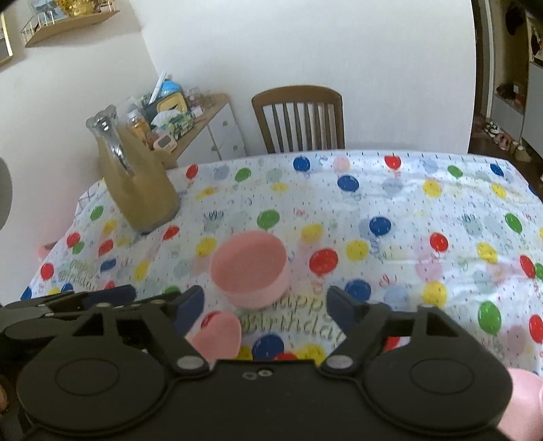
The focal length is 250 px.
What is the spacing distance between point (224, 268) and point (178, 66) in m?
1.20

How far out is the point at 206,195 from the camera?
581 millimetres

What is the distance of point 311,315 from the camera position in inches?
12.74

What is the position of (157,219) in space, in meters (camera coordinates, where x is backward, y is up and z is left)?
(-0.533, 0.024, 0.244)

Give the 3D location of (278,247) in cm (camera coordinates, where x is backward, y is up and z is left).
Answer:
(-35.6, -2.3, -1.8)

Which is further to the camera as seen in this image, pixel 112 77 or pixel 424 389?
pixel 112 77

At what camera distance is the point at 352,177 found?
50.3 cm

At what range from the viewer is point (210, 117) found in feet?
3.26

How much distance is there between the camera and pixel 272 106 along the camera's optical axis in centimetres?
114.8

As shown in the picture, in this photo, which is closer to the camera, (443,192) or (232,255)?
(232,255)

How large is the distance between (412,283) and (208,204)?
1.438 feet

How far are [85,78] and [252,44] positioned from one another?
29.63 inches

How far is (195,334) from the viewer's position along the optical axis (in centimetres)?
33.9

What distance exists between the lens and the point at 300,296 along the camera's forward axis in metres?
0.35

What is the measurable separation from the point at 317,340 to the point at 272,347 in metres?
0.06

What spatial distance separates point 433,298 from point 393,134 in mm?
1095

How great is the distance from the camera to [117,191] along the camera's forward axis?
0.48m

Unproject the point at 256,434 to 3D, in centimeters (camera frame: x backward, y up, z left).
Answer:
(-3.5, -3.8, 0.2)

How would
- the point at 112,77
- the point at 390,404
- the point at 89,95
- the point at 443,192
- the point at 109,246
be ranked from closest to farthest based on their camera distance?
1. the point at 390,404
2. the point at 443,192
3. the point at 109,246
4. the point at 89,95
5. the point at 112,77

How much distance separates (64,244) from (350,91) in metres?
1.27

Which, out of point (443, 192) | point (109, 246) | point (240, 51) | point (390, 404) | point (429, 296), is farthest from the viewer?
point (240, 51)

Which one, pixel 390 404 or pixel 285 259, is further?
pixel 285 259

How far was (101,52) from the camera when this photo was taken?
27.85 inches
